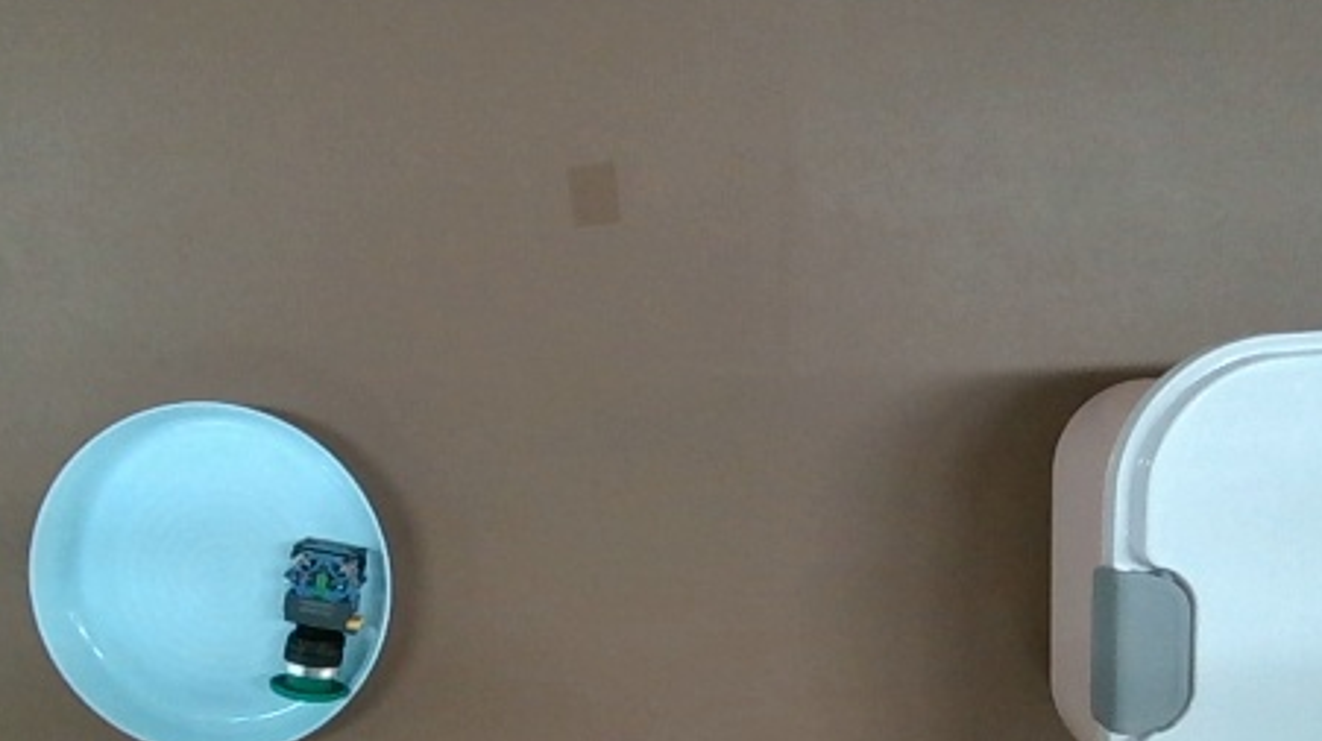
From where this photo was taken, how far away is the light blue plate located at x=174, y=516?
58.7 centimeters
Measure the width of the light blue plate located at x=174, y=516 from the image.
18.4 centimeters
